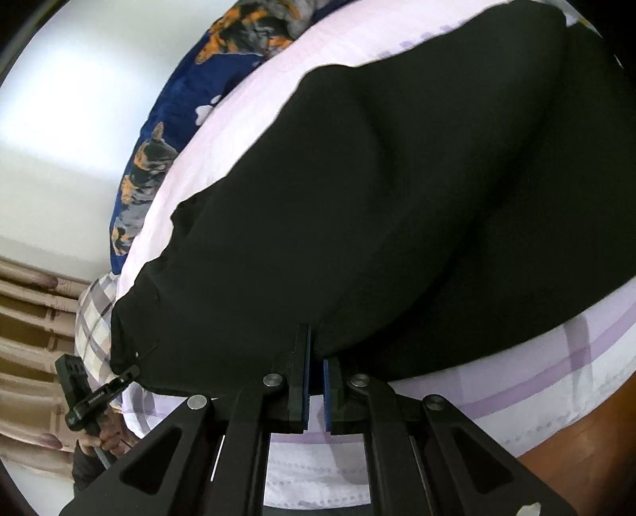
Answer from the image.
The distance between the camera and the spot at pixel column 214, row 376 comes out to 169 mm.
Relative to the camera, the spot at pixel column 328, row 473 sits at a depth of 100 mm.
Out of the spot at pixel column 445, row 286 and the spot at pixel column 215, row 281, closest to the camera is the spot at pixel column 445, row 286.
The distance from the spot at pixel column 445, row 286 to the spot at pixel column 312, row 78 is 155 mm.
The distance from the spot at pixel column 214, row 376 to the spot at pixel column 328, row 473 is 115 mm.
